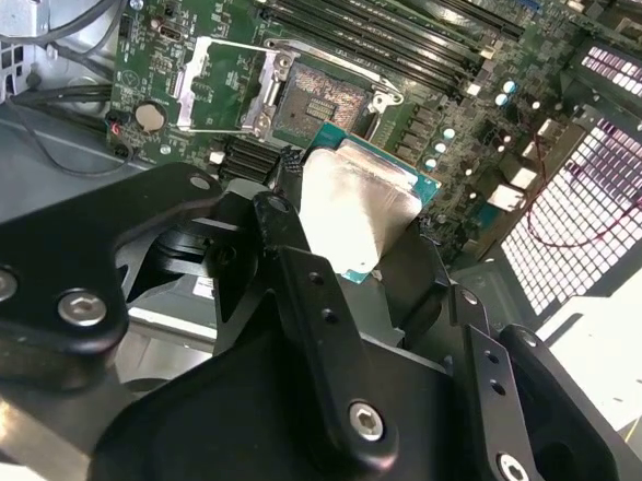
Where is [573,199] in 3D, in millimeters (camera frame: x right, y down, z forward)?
(161, -26, 273)

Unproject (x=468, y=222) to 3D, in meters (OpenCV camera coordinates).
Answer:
(0.124, -0.015, 0.364)

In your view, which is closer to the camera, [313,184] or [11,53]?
[313,184]

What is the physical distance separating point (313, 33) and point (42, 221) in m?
0.248

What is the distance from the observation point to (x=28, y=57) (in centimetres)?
30.2

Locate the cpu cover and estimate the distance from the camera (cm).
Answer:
[269,88], 29.3 cm

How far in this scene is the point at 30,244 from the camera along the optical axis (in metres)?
0.068

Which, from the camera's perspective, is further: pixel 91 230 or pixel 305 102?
pixel 305 102

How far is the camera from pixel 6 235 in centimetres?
6.7

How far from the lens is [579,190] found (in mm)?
270

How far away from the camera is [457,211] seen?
0.358 m

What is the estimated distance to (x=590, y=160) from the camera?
0.270 meters

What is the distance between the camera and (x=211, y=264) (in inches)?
4.27

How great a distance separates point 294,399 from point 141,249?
0.140ft

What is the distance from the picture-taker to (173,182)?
99 mm

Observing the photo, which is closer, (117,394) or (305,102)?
(117,394)

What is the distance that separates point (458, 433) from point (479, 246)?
296mm

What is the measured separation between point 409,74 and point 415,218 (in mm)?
182
